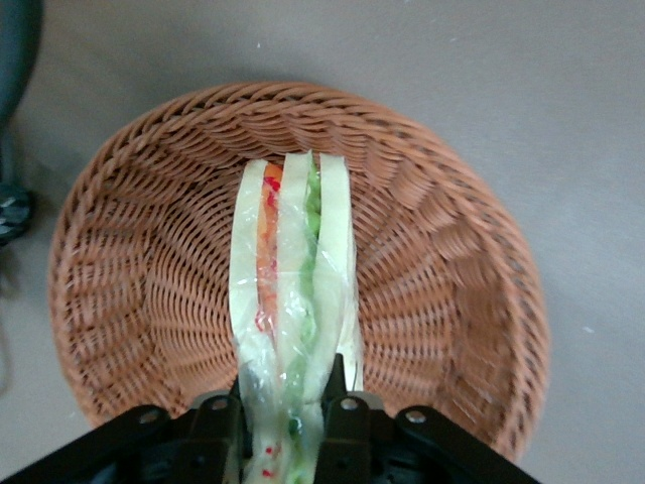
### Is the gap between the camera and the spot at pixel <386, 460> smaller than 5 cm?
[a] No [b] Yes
[a]

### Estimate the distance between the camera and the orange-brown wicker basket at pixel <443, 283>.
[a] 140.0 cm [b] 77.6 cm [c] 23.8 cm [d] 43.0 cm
[c]

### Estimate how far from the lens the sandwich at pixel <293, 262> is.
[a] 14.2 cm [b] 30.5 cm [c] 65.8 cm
[a]

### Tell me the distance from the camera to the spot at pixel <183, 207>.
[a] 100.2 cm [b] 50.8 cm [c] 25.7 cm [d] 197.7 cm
[c]

